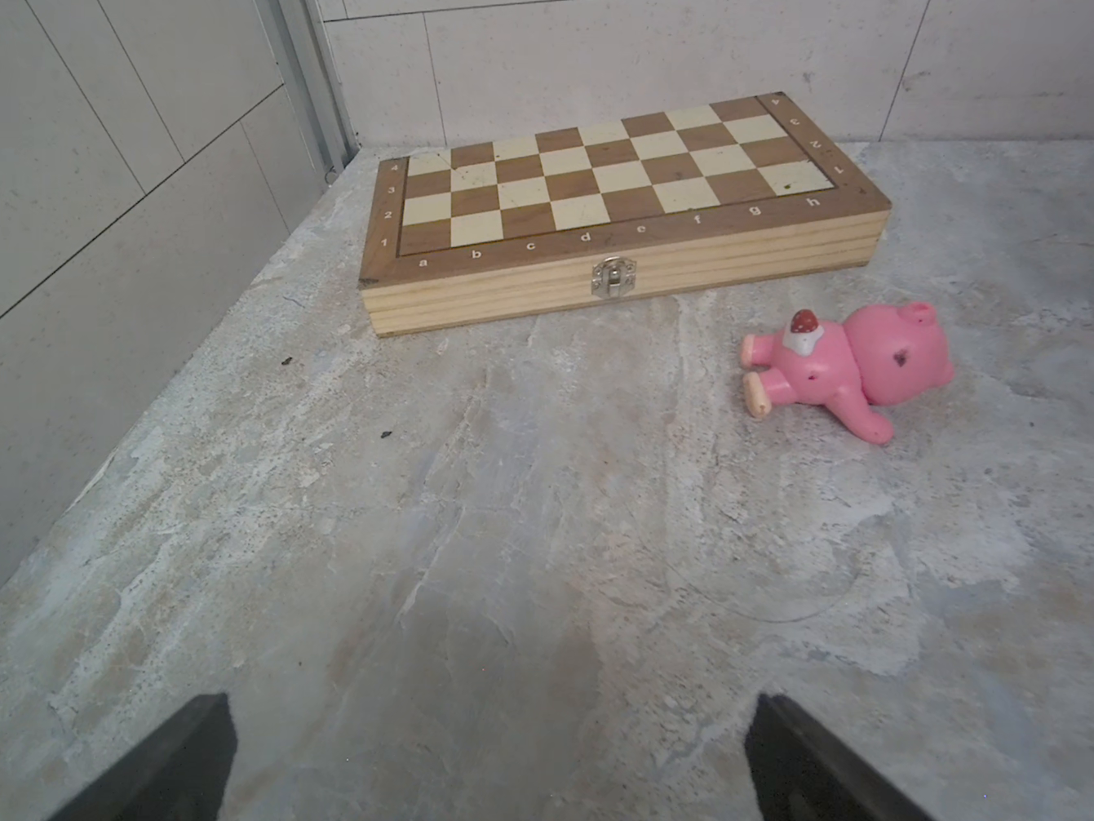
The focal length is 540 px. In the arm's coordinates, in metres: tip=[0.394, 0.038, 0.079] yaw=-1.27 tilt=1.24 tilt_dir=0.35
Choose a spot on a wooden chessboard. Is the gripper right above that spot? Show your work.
Wooden chessboard: pixel (719, 195)
Spot straight below the gripper: (522, 815)
Error right in the picture: about 0.109 m
Error up in the picture: about 0.220 m
Picture right, in the arm's axes = (cos(yaw), sin(yaw)) = (cos(-1.27), sin(-1.27)) = (0.296, -0.955)
Picture up, in the arm's axes = (-sin(yaw), cos(yaw)) = (0.955, 0.296)
Move = error right * picture right + error up * picture up = 0.109 * (0.296, -0.955) + 0.220 * (0.955, 0.296) = (0.242, -0.039) m
Target = tip + move = (0.394, 0.038) + (0.242, -0.039) = (0.636, -0.001) m
Length of the move = sqrt(0.242^2 + (-0.039)^2) = 0.245 m
Lined up (within 0.02 m)? 0.245 >= 0.02, so no
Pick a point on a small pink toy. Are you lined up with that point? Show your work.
Small pink toy: pixel (876, 358)
Spot straight below the gripper: (522, 815)
Error right in the picture: about 0.131 m
Error up in the picture: about 0.113 m
Picture right, in the arm's axes = (cos(yaw), sin(yaw)) = (cos(-1.27), sin(-1.27)) = (0.296, -0.955)
Picture up, in the arm's axes = (-sin(yaw), cos(yaw)) = (0.955, 0.296)
Move = error right * picture right + error up * picture up = 0.131 * (0.296, -0.955) + 0.113 * (0.955, 0.296) = (0.147, -0.092) m
Target = tip + move = (0.394, 0.038) + (0.147, -0.092) = (0.541, -0.054) m
Length of the move = sqrt(0.147^2 + (-0.092)^2) = 0.173 m
Lined up (within 0.02 m)? 0.173 >= 0.02, so no
